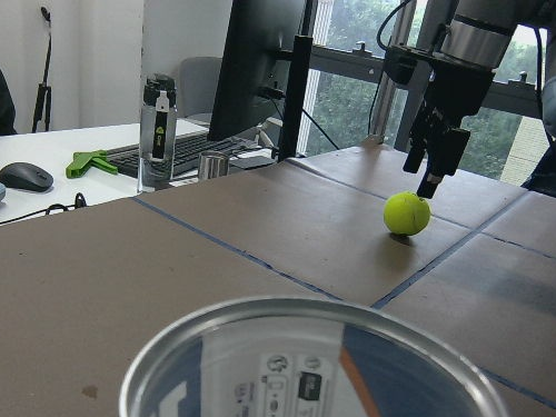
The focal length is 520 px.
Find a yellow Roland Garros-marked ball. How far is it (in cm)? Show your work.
Position in the image: (406, 216)
Opposite edges: (384, 213), (429, 213)
Size in the image = 429 - 384 = 45 px
True size ≈ 6.4 cm
Distance = focal length · true size / size in the image = 520 · 6.4 / 45 = 74.0 cm
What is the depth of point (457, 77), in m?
0.580
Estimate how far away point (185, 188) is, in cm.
83.4
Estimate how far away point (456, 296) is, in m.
0.630
